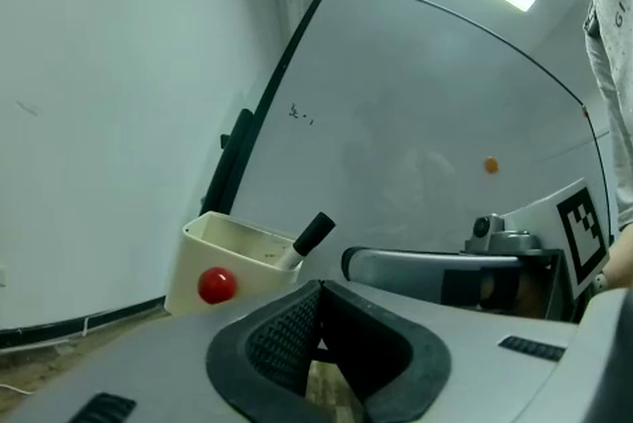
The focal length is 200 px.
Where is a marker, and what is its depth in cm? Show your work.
Location: (313, 231)
Edge pixels: (283, 269), (329, 217)
Span in pixels = √((329 − 283)² + (269 − 217)²) = 69 px
Real span ≈ 6.3 cm
Depth = focal length × real span / span in pixels = 200 × 6.3 / 69 = 18.3 cm
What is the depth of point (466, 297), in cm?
8.1
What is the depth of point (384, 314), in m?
0.07
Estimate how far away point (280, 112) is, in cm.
31.9
